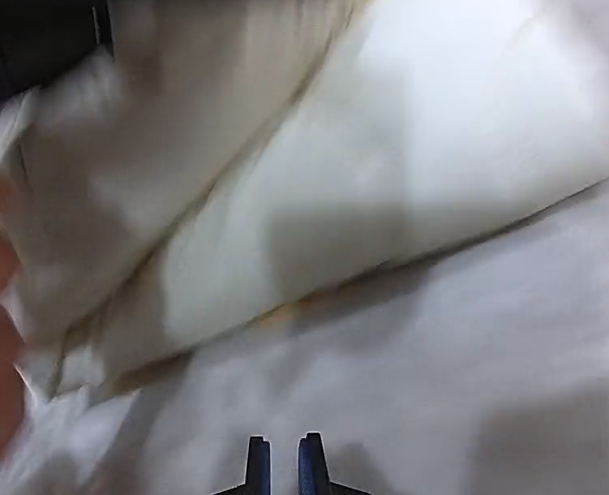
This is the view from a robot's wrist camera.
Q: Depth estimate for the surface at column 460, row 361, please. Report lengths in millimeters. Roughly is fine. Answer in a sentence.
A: The surface at column 460, row 361 lies at roughly 133mm from the camera.
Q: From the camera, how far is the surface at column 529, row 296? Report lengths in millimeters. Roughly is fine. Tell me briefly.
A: The depth of the surface at column 529, row 296 is 131mm.
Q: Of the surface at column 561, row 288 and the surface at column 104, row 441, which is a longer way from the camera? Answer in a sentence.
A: Comparing the surface at column 104, row 441 and the surface at column 561, row 288, the more distant object is the surface at column 104, row 441.
